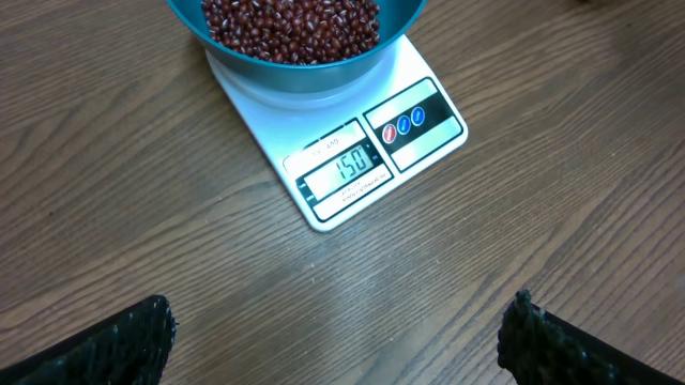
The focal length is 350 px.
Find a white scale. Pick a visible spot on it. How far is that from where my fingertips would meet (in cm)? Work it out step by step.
Where the fingertips would meet: at (340, 316), depth ≈ 9.5 cm
White scale: at (350, 138), depth ≈ 26.8 cm
Ahead = object depth - fingertip depth = 26.8 - 9.5 = 17.3 cm
Right of the fingertips ≈ 0.6 cm
Down from the fingertips ≈ -7.6 cm
Total distance = √(ahead² + right² + down²) = √(17.3² + 0.6² + (-7.6)²) = 18.9 cm
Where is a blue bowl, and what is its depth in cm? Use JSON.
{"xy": [289, 78], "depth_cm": 20.5}
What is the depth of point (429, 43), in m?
0.318
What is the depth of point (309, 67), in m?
0.185
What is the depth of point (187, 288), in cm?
25.0
